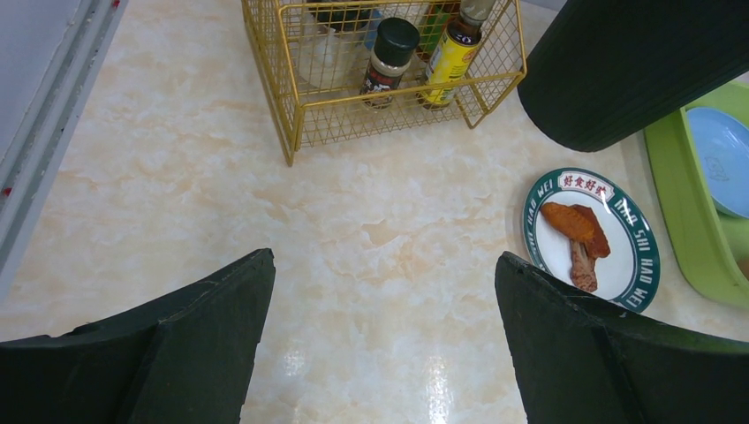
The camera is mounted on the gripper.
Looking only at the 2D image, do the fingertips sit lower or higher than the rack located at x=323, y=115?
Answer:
The fingertips are lower in the 2D image.
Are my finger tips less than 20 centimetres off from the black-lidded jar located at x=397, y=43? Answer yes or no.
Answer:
no
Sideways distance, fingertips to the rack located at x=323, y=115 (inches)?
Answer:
Maybe 2.8 inches left.
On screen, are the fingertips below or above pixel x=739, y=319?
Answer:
In the photo, the fingertips are above pixel x=739, y=319.
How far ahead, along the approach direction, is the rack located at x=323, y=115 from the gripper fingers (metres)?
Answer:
0.311 metres in the pointing direction.
